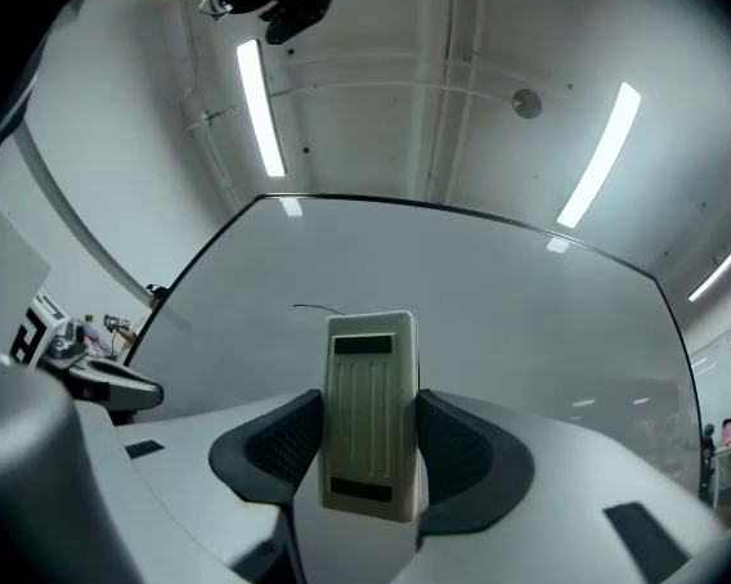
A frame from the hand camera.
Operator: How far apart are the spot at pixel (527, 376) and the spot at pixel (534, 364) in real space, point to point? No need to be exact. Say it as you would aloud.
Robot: Two centimetres
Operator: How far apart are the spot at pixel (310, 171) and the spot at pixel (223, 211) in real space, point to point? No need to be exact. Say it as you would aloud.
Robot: One hundred fifty-four centimetres
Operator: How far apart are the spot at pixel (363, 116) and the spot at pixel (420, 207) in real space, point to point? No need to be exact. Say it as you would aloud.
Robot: One hundred ninety-seven centimetres
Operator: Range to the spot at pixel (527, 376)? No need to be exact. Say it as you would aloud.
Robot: Seventeen centimetres
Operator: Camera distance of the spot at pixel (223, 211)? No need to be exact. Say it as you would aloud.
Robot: Two hundred forty-nine centimetres
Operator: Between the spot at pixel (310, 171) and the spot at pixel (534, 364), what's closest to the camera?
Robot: The spot at pixel (534, 364)
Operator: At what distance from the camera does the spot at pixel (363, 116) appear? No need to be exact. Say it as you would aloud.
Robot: One hundred fifty-six centimetres
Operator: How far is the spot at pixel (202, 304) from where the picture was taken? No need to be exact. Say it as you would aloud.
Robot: Twenty-seven centimetres
